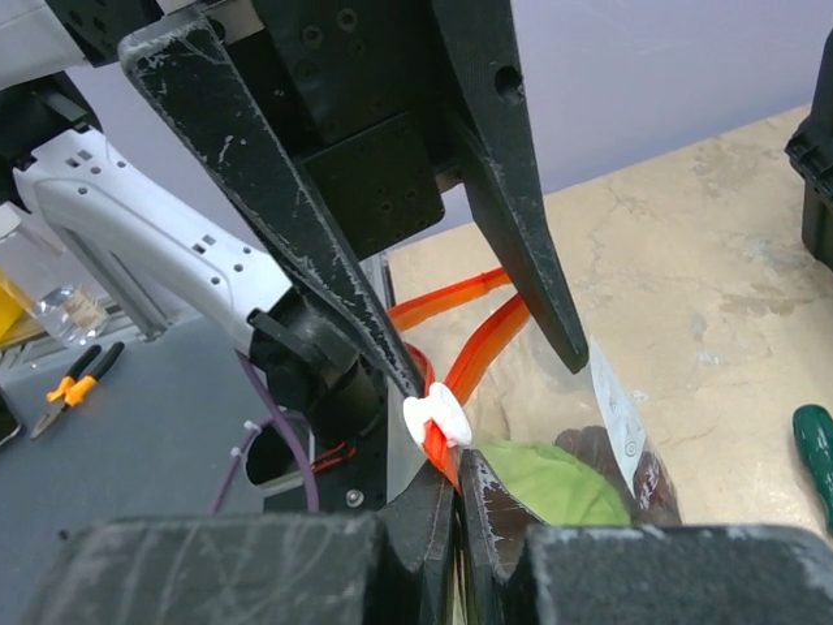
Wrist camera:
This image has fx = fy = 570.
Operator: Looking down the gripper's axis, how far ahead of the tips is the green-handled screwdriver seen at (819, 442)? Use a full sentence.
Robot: The forward distance from the fingertips along the tool axis to the green-handled screwdriver seen at (819, 442) is 12.8 cm.
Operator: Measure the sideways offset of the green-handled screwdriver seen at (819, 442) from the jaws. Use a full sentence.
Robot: Compared with the fingertips, the green-handled screwdriver seen at (819, 442) sits off to the side by 23.2 cm right.
